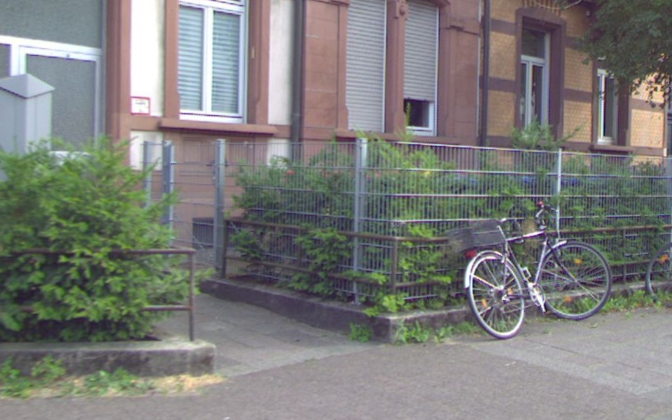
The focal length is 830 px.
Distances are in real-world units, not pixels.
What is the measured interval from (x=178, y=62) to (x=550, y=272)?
5188 mm

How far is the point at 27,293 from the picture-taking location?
561 cm

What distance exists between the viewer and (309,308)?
23.3ft

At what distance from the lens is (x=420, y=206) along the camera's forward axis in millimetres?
6950

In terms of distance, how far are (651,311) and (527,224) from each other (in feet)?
5.22

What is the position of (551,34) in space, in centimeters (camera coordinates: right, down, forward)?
(408, -318, 1530)

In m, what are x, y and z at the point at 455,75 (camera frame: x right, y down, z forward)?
(1.92, -2.05, 13.01)

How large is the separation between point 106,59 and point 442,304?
513cm

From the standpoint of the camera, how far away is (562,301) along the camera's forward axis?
7.48 meters

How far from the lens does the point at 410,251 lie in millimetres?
6676

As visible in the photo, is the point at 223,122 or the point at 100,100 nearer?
the point at 100,100

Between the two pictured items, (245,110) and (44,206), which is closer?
(44,206)

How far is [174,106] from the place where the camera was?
9.98 m

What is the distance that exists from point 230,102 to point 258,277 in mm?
3353

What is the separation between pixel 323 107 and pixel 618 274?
4.54m

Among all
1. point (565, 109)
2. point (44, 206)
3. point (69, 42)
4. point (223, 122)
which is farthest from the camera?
point (565, 109)

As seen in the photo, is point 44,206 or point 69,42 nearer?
point 44,206

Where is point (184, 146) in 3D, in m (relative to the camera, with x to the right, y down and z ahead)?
(-1.80, -0.74, 10.02)

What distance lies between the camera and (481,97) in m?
13.7

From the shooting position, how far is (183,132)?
1010cm

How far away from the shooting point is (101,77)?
9610 mm

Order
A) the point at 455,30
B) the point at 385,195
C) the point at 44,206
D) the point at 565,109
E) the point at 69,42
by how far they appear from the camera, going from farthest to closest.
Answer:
1. the point at 565,109
2. the point at 455,30
3. the point at 69,42
4. the point at 385,195
5. the point at 44,206

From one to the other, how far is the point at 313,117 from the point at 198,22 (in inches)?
76.1
